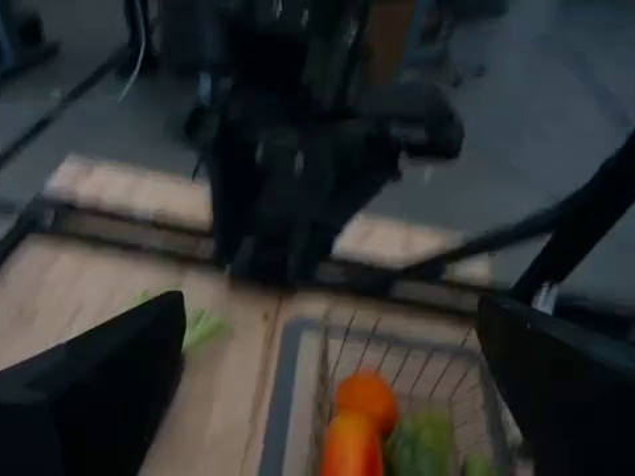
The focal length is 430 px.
<question>For alignment with the yellow-green fruit at column 420, row 444, would you move the gripper left or right? Reply in plain English.</question>
<answer>Right!</answer>
<question>in my own camera frame should I move up or down so I'm pointing straight at the yellow-green fruit at column 420, row 444
Reply in plain English.</question>
<answer>Shift down, then it points at the yellow-green fruit at column 420, row 444.</answer>
<question>I need the approach-axis distance from the fingertips to the yellow-green fruit at column 420, row 444. Report lengths in inches. Reply in plain English.</question>
<answer>Roughly 9.1 inches.</answer>
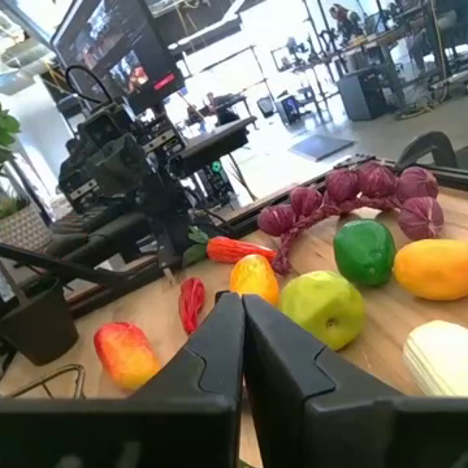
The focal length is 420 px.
<question>For alignment with the small round orange toy tomato at column 252, row 280, would you move the gripper left or right? Reply in plain English.</question>
<answer>Right!</answer>
<question>I need the approach-axis distance from the fingertips to the small round orange toy tomato at column 252, row 280. Report lengths in inches. Reply in plain English.</question>
<answer>Roughly 13.7 inches.</answer>
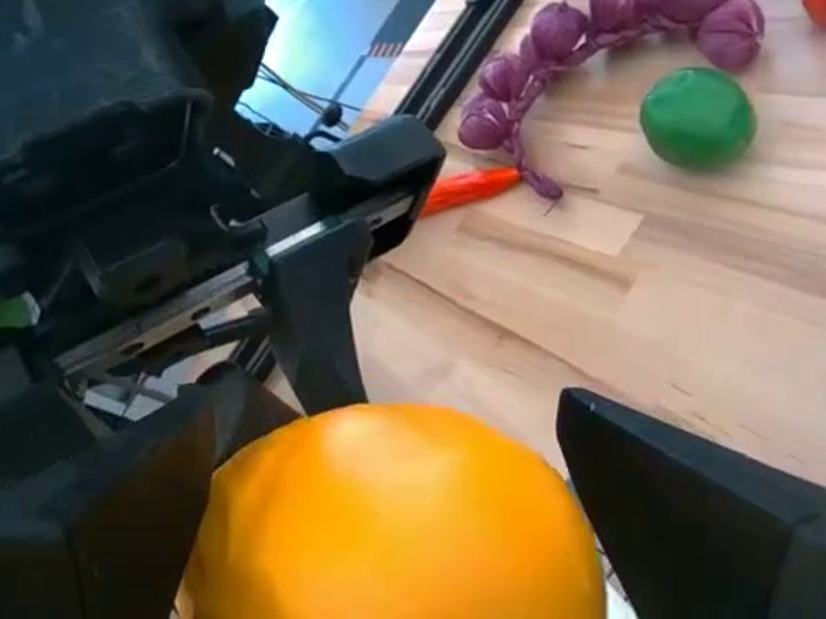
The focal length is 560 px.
<question>For alignment with the green fruit at column 697, row 109, would you move the gripper left or right? Reply in plain English.</question>
<answer>Right!</answer>
<question>I need the approach-axis distance from the fingertips to the green fruit at column 697, row 109. Report lengths in inches. Reply in plain English.</question>
<answer>Roughly 12.8 inches.</answer>
